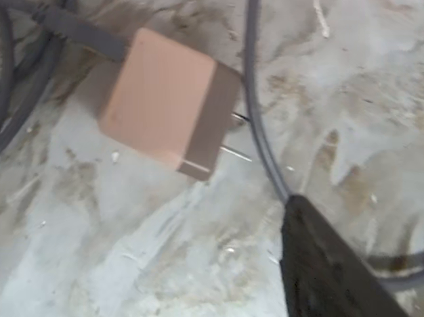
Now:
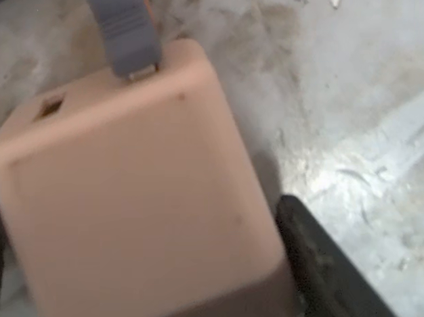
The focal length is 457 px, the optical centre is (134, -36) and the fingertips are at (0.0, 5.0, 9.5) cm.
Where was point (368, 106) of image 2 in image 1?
[134, 216]
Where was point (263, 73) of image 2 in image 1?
[79, 201]
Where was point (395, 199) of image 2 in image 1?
[150, 270]
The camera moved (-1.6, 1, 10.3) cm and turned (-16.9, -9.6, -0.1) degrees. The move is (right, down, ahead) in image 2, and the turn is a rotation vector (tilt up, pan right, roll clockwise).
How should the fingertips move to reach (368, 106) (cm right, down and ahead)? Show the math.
Same point in image 1: (134, 216)
Lens distortion: small
Corrected for the turn = (134, 216) rotated by (16.9, 9.6, 0.1) degrees = (207, 63)
Shift in x = 207 - 368 = -161 px
Pixels from centre = 207 - 134 = 73 px
Depth = (focal length * move right - pixels from centre * move ahead) / shift = (457 * (-1.6) - 73 * 10.3) / (-161) = (-731.2 - 751.9) / (-161) = -1483.1 / (-161) = 9.2 cm
Right of the camera ≈ 4.7 cm
Down from the camera ≈ 2.7 cm
Offset = (right, down, depth) - fingertips = (4.7, 2.7, 9.2) - (0.0, 5.0, 9.5) = (4.7, -2.3, -0.3) cm
Would the fingertips close on that exact spot? no
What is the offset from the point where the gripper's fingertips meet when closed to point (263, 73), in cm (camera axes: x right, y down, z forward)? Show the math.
Same point in image 1: (79, 201)
Lens distortion: small
Corrected for the turn = (79, 201) rotated by (16.9, 9.6, 0.1) degrees = (158, 48)
Shift in x = 158 - 263 = -105 px
Pixels from centre = 158 - 134 = 24 px
Depth = (focal length * move right - pixels from centre * move ahead) / shift = (457 * (-1.6) - 24 * 10.3) / (-105) = (-731.2 - 247.2) / (-105) = -978.4 / (-105) = 9.3 cm
Right of the camera = (x - centre x) * depth / focal length = (263 - 134) * 9.3 / 457 = 2.6 cm
Down from the camera = (y - centre y) * depth / focal length = (73 - (-36)) * 9.3 / 457 = 2.2 cm
Offset = (right, down, depth) - fingertips = (2.6, 2.2, 9.3) - (0.0, 5.0, 9.5) = (2.6, -2.8, -0.2) cm
Would the fingertips close on that exact spot? no
